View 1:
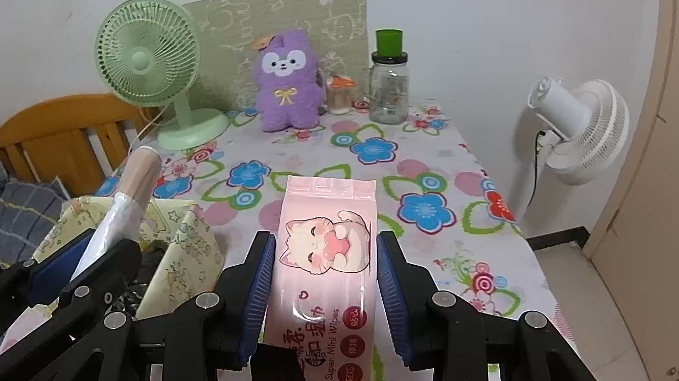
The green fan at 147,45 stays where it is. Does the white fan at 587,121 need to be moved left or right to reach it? left
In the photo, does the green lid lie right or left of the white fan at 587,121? left
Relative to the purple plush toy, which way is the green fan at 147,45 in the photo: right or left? left
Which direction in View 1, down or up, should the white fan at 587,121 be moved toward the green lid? up
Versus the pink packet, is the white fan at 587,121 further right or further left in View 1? right
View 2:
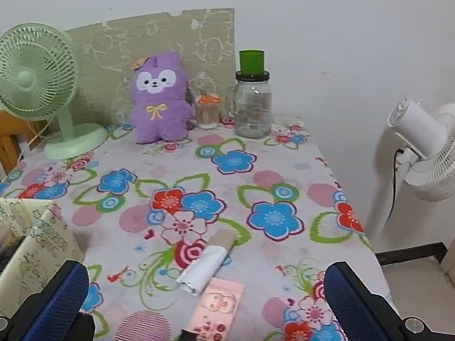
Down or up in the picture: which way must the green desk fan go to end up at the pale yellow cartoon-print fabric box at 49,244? down
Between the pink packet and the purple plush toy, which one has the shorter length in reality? pink packet
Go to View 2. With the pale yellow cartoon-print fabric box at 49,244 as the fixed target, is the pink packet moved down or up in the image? up
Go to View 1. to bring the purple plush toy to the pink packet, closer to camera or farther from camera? closer
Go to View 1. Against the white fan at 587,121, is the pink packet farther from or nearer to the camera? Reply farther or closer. closer
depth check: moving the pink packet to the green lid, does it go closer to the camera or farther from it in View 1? farther
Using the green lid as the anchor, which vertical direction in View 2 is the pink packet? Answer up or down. down
